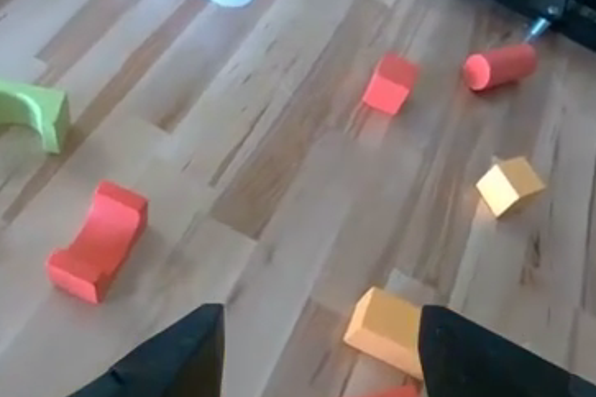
Which image direction, left or right, takes a centred tool toward the red arch?
Answer: left
Suppose the image is cut down the middle and the two halves trade places. Would the red arch then sit in the right-hand half?
Answer: yes
